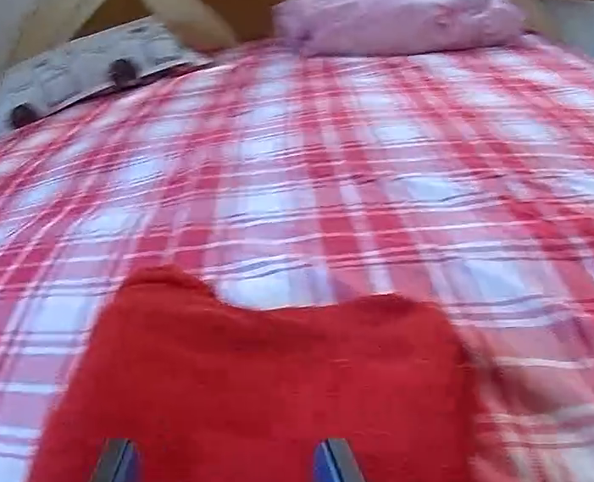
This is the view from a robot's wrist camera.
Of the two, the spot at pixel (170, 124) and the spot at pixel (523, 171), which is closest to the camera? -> The spot at pixel (523, 171) is nearer.
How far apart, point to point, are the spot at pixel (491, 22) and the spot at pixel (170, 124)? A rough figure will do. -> It comes to 32 inches.
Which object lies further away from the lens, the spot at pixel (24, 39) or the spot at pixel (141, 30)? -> The spot at pixel (24, 39).
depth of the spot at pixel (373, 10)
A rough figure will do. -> 43 inches.
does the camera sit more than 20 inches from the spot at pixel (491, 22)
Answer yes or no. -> yes
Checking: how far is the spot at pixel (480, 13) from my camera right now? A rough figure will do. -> It's roughly 44 inches from the lens.
